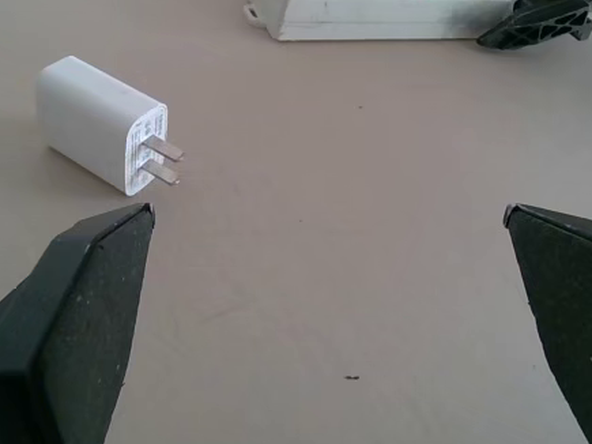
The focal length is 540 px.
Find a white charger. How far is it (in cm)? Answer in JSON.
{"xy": [101, 121], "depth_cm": 20.4}
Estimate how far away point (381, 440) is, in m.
0.18
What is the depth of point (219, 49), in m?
0.32
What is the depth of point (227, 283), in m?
0.21
